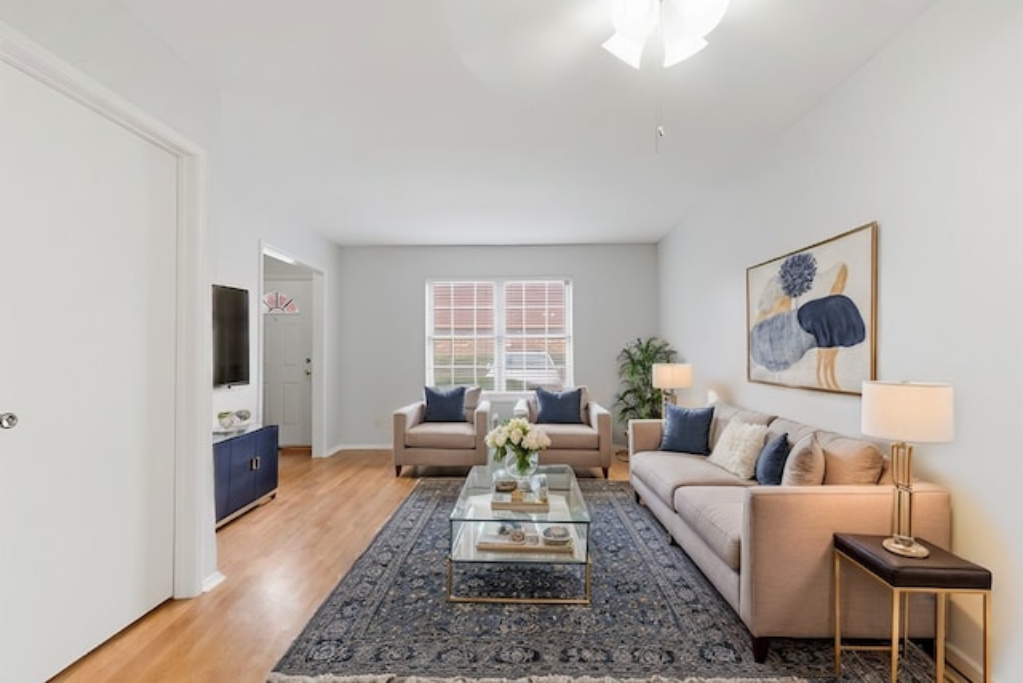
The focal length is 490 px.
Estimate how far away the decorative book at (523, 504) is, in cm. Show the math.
Edge pixels: (491, 501), (549, 505)
Real span ≈ 33.2 cm
Apparent span = √((549 - 491)² + (505 - 501)²) = 58 px
Depth = focal length · real span / apparent span = 490 · 33.2 / 58 = 280.5 cm
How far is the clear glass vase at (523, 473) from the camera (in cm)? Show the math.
Edge pixels: (503, 463), (538, 463)
Real span ≈ 23.1 cm
Apparent span = 538 - 503 = 35 px
Depth = focal length · real span / apparent span = 490 · 23.1 / 35 = 323.4 cm
